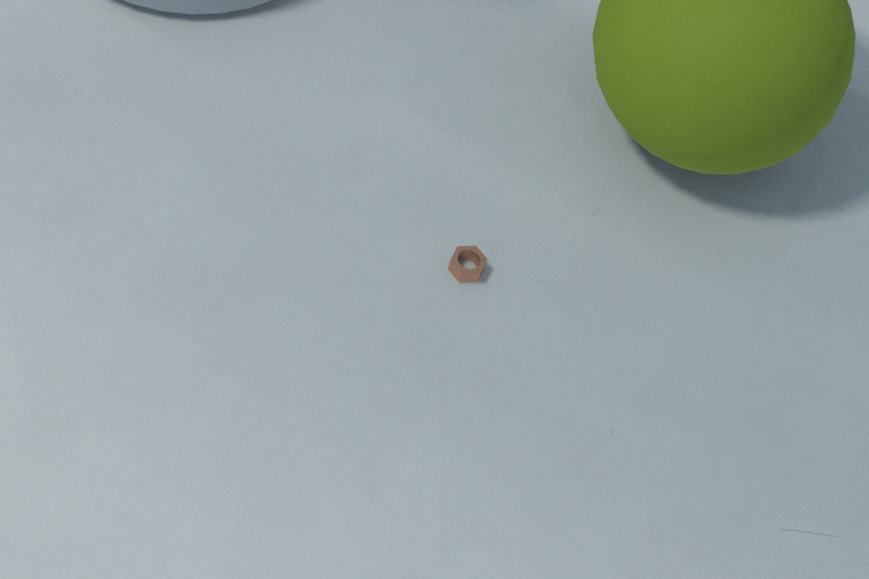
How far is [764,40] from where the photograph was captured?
959mm

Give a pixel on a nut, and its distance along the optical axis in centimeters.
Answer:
(470, 256), 97.9 centimeters

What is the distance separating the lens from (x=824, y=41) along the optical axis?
3.177 ft

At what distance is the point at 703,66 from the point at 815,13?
37 millimetres

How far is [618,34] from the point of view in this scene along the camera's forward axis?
3.197ft

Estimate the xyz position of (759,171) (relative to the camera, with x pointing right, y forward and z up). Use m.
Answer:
(0.099, 1.017, 0.036)

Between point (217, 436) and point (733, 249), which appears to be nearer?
point (217, 436)

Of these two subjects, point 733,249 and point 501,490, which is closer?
point 501,490

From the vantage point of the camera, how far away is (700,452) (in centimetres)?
95.7

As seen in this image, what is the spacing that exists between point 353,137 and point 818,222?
0.468 feet

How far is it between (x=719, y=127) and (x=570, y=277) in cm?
6.3

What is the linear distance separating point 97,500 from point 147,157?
4.61 inches

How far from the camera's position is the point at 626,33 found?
97.2 cm

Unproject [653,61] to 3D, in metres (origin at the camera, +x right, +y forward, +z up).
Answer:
(0.063, 0.965, 0.066)

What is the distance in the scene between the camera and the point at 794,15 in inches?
37.92

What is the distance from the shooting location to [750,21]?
95.9 cm

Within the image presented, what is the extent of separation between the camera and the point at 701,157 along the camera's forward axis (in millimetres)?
980
